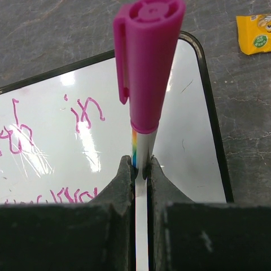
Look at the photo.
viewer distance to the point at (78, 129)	19.0 cm
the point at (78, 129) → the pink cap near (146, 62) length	15.0 cm
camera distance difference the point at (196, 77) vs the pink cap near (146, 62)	11.0 cm
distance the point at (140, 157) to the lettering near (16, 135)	15.2 cm
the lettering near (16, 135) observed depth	20.7 cm
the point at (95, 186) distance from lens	19.9 cm
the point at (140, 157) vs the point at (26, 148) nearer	the point at (140, 157)
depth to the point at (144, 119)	7.2 cm
